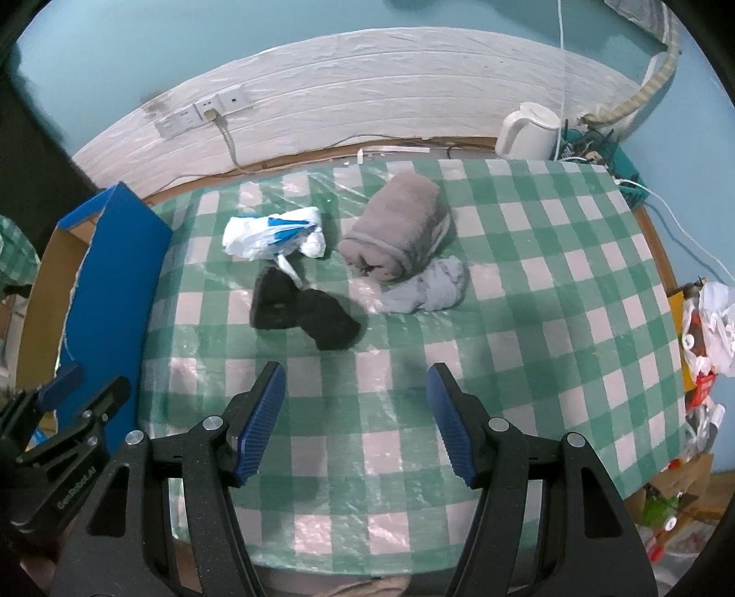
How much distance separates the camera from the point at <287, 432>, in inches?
8.6 inches
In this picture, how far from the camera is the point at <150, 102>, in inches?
21.1 inches
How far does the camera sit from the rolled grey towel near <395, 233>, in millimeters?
216 millimeters
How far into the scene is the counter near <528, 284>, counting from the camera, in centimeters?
24.5 centimeters
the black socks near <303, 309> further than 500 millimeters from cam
no
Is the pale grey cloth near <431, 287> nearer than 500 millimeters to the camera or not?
yes
